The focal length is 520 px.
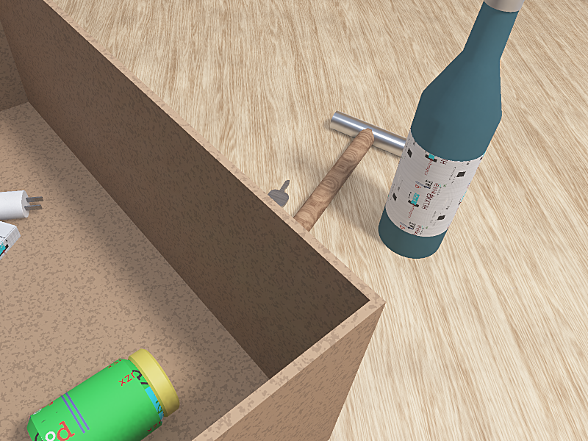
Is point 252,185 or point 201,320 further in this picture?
point 201,320

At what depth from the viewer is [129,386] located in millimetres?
396

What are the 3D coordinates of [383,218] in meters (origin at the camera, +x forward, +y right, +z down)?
(0.596, 0.103, -0.002)

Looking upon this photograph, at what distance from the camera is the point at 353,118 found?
2.351 ft

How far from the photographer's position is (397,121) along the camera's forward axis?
2.512 ft

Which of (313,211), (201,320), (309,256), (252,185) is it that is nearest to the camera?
(309,256)

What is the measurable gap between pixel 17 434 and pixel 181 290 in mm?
187

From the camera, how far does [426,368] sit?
1.651 feet

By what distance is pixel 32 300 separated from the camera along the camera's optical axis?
509mm

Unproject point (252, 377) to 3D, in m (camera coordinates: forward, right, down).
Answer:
(0.478, -0.038, 0.145)

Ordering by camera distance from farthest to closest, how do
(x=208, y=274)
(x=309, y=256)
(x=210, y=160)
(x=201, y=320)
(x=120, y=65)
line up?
(x=201, y=320)
(x=208, y=274)
(x=120, y=65)
(x=210, y=160)
(x=309, y=256)

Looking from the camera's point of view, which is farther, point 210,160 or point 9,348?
point 9,348

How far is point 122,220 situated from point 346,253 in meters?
0.259

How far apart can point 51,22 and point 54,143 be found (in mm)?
216

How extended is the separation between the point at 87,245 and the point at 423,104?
37.8 centimetres

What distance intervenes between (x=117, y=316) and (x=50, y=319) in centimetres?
6.3

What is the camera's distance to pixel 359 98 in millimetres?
796

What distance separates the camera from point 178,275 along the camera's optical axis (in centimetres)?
54.5

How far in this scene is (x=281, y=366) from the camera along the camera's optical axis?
0.438 metres

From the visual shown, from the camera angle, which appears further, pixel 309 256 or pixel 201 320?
pixel 201 320

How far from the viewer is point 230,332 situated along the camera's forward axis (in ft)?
1.648

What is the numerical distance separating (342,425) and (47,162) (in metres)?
0.466

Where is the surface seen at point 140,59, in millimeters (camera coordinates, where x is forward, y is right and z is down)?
(812, -241, -254)
